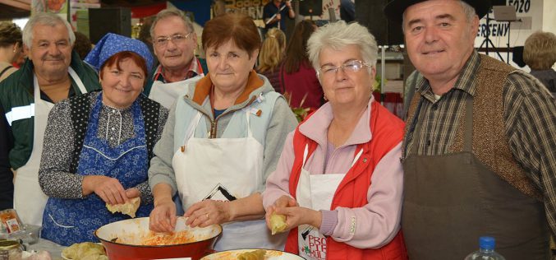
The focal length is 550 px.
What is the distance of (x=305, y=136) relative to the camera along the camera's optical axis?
2295mm

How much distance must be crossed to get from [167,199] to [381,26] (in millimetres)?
4040

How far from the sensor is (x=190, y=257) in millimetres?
1932

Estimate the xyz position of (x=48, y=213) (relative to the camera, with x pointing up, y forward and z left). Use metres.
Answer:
(-0.42, 2.78, 1.17)

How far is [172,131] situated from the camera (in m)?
2.64

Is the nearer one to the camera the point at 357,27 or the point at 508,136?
the point at 508,136

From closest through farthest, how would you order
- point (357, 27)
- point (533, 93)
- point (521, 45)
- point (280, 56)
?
point (533, 93), point (357, 27), point (280, 56), point (521, 45)

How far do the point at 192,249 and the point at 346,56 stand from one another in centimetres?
94

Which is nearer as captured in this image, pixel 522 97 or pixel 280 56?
pixel 522 97

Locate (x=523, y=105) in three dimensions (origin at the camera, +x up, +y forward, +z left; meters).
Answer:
(0.08, 1.78, -0.80)

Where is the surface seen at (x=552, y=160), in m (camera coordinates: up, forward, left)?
(-0.09, 1.72, -0.86)

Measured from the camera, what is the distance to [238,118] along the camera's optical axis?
8.20ft

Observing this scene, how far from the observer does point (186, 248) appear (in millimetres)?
1900

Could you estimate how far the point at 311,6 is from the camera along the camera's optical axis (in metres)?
10.6

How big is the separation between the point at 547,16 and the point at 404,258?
10.7 m

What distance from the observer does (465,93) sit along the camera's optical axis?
1.97 metres

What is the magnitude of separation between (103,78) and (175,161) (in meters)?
0.58

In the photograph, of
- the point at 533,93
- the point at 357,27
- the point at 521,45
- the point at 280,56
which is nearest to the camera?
the point at 533,93

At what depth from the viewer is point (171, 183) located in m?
2.59

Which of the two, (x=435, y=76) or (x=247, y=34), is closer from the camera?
(x=435, y=76)

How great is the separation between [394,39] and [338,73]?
3.86 meters

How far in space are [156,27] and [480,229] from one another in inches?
101

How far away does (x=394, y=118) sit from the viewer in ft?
7.25
